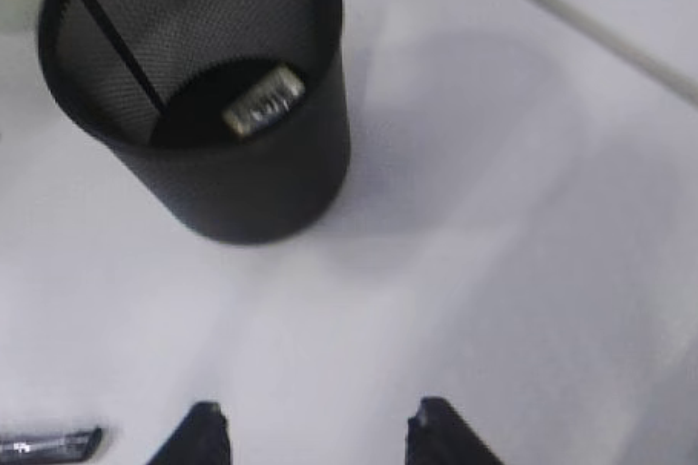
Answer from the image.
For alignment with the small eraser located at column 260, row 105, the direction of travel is left.
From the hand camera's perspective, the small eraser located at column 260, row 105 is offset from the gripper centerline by 0.8 cm up.
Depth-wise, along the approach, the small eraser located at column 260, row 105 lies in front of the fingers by 19.5 cm.
